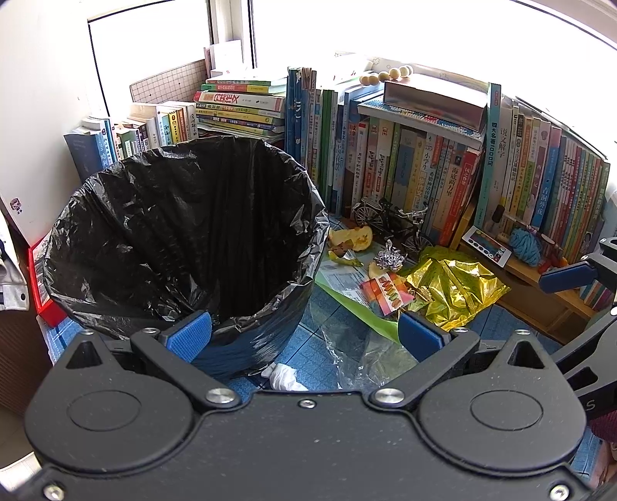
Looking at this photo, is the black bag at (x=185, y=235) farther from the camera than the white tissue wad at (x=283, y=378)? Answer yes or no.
Yes

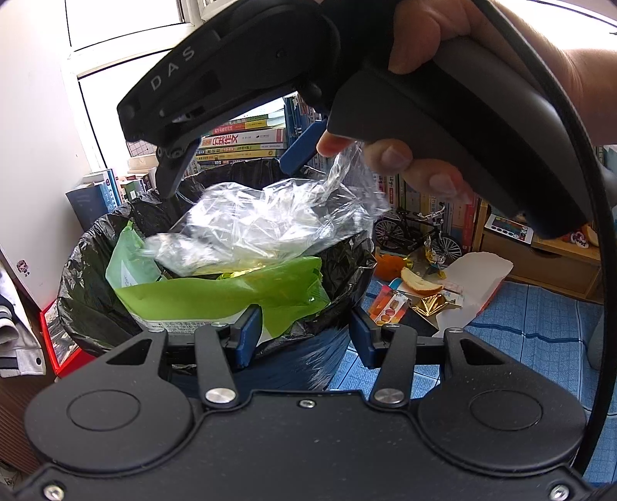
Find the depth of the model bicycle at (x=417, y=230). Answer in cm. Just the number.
46.9

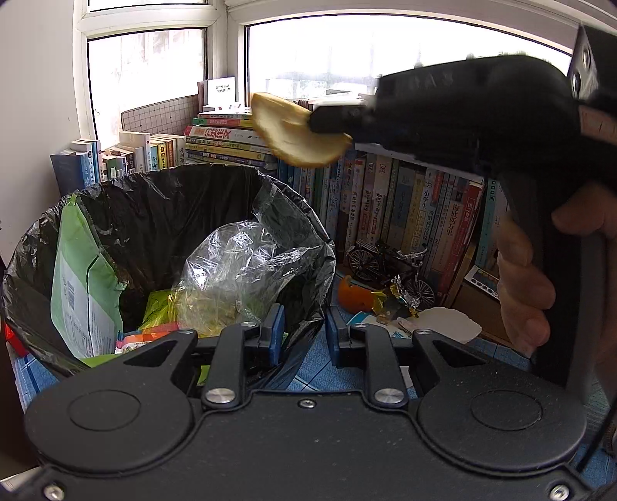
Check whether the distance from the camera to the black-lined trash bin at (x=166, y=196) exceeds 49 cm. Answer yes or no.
No

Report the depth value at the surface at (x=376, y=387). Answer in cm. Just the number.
6.3

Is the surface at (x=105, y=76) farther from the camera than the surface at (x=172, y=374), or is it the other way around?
surface at (x=105, y=76)

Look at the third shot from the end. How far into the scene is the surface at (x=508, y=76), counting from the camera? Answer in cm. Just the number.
40.9

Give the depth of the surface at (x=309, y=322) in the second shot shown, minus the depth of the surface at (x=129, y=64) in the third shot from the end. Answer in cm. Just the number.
-39.4

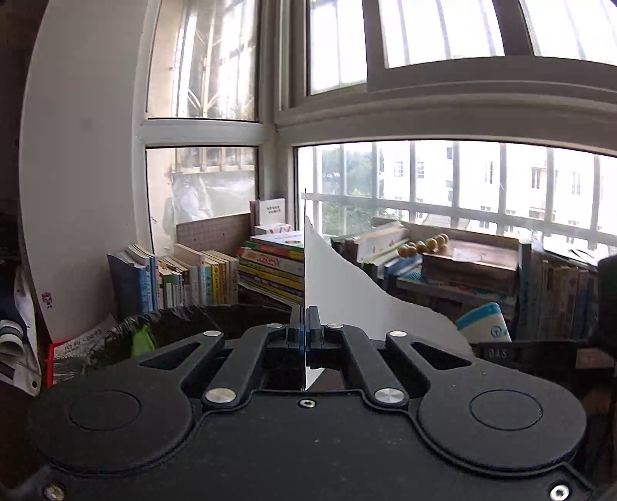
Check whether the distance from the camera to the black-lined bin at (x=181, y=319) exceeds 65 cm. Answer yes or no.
No

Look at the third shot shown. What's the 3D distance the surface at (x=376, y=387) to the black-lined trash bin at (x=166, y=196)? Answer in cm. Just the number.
33.5

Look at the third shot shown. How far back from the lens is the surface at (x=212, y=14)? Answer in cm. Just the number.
61.2

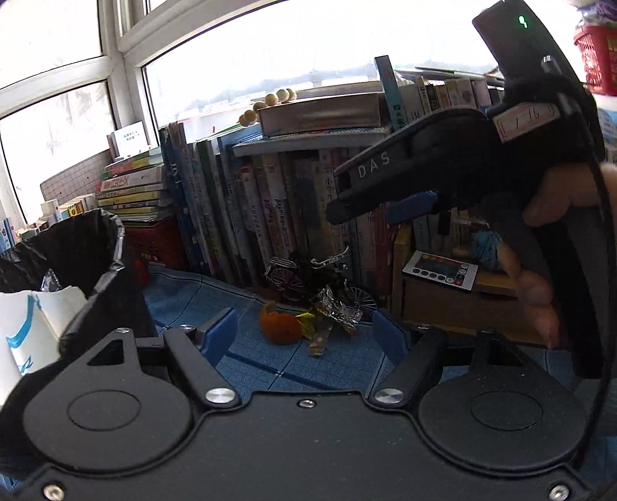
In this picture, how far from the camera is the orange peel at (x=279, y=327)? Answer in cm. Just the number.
36.0

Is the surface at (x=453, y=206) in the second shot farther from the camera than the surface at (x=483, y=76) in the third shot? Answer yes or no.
Yes

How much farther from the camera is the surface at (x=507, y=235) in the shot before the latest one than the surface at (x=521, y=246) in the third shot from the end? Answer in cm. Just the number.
42.1

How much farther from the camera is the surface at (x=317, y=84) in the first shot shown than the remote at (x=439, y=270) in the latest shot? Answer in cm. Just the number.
11.8

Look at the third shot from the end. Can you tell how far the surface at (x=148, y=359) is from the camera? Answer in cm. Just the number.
7.4

